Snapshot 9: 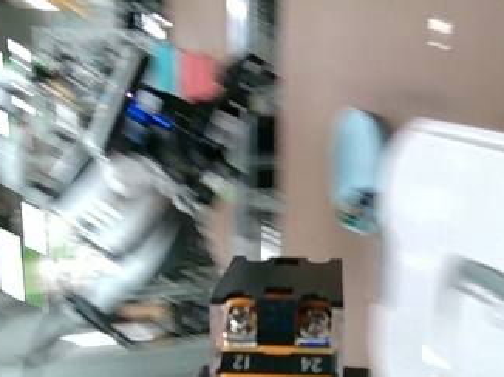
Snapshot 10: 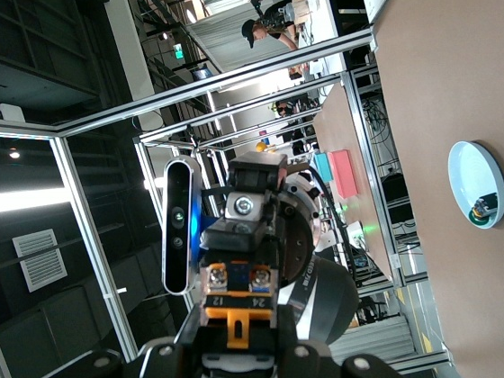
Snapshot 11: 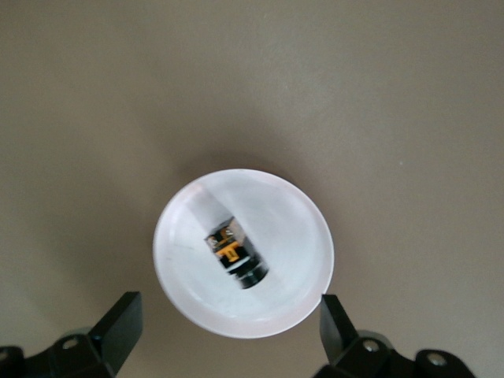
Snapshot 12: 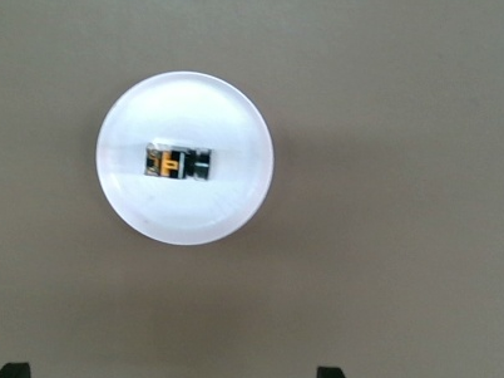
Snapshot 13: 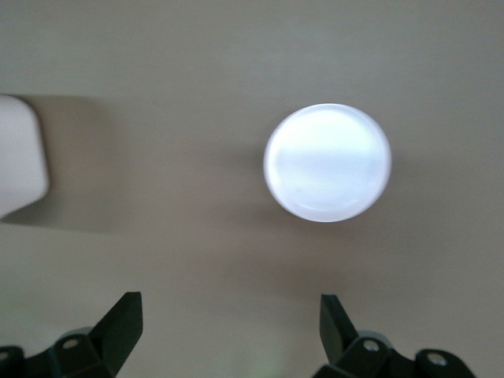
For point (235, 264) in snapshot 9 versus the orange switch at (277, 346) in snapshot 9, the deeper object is point (235, 264) in snapshot 9.
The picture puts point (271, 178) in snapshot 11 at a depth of 0.294 m.
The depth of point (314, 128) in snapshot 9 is 1.130 m.
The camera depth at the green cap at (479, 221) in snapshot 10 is 0.683 m.
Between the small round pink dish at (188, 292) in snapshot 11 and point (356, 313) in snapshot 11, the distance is 0.182 m.
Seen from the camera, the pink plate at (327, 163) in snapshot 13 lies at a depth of 0.478 m.
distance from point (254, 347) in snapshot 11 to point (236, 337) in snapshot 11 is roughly 0.038 m
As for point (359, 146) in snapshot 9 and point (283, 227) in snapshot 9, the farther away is point (283, 227) in snapshot 9.
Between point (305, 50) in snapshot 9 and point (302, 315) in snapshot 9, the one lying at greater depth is point (305, 50) in snapshot 9.
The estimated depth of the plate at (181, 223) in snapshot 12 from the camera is 0.531 m.
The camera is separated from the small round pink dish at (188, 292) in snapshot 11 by 0.326 m.
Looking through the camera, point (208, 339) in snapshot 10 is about 0.126 m away.
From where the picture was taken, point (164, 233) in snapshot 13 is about 0.566 m away.
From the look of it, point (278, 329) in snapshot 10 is 0.132 m from the camera.
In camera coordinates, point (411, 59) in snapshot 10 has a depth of 0.890 m.
